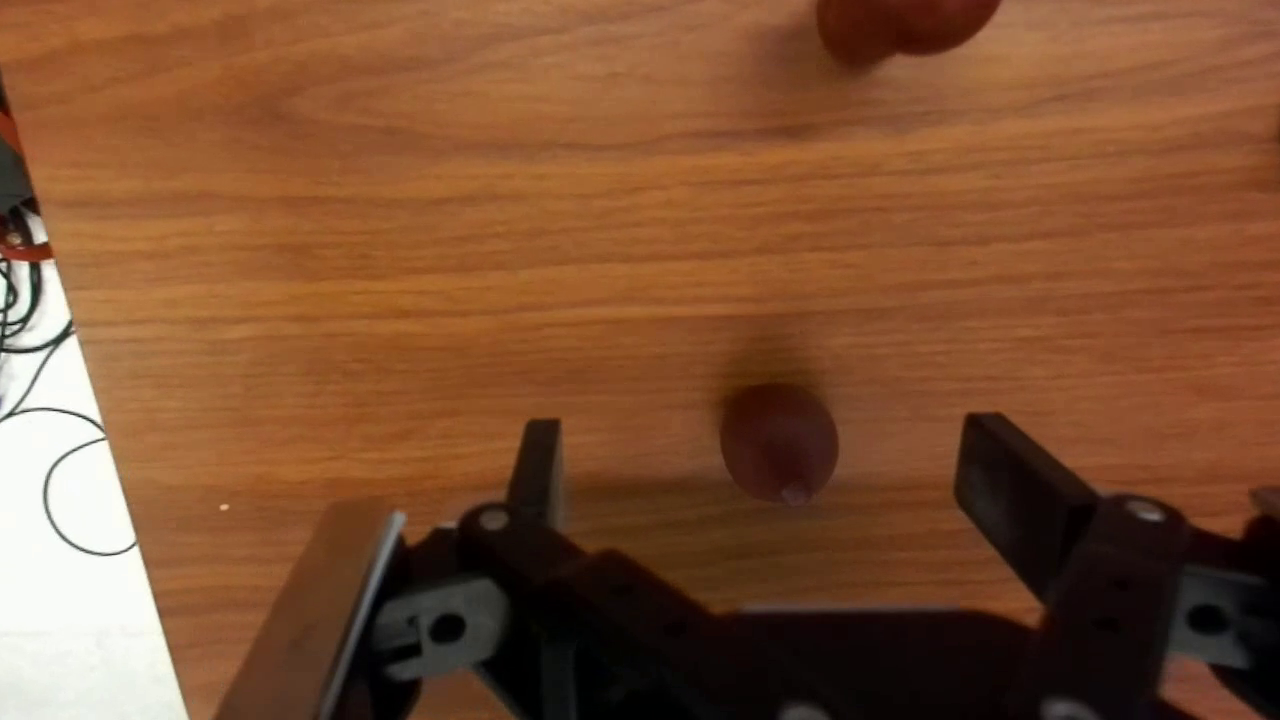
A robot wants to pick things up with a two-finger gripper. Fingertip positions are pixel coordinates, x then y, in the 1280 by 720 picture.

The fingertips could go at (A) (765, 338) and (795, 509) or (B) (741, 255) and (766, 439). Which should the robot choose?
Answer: A

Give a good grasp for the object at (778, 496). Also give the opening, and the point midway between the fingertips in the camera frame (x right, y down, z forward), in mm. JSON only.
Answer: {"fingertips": [[750, 535], [806, 314]], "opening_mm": 70, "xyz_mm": [39, 20, 210]}

